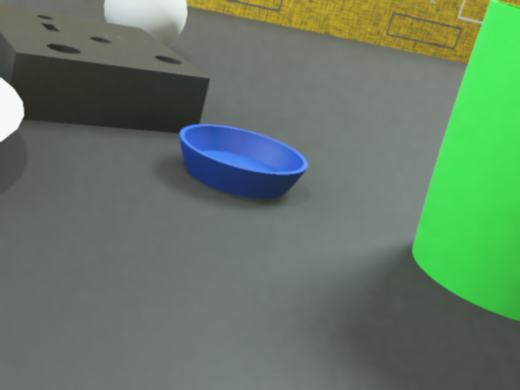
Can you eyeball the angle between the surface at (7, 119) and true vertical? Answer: around 69°
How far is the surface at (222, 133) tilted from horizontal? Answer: around 72°
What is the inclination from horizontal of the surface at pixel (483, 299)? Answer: around 85°
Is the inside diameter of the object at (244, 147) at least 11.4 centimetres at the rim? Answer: no
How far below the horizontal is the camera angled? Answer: around 20°
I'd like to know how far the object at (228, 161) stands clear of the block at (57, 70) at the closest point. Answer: around 2.8 centimetres
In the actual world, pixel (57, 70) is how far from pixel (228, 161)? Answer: around 9.9 centimetres
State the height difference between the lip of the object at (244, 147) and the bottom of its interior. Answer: around 1.2 centimetres
